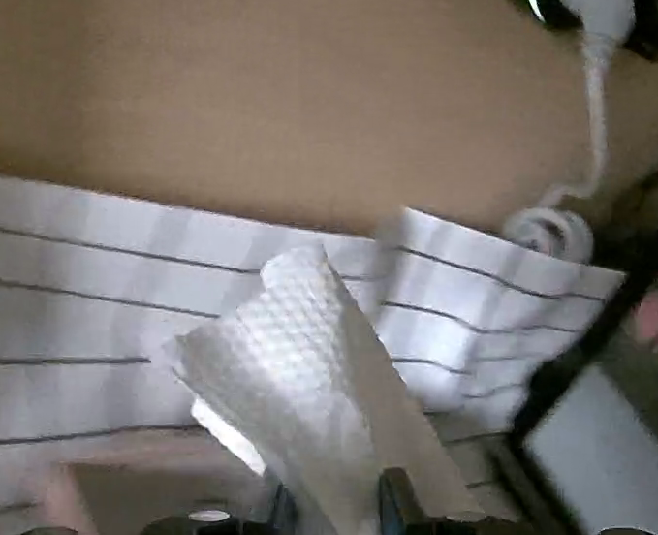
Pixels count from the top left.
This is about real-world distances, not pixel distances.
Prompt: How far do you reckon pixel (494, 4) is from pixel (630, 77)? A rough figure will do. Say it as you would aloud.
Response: twelve centimetres

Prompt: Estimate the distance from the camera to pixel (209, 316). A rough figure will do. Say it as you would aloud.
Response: thirty-four centimetres

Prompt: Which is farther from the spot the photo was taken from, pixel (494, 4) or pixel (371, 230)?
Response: pixel (371, 230)

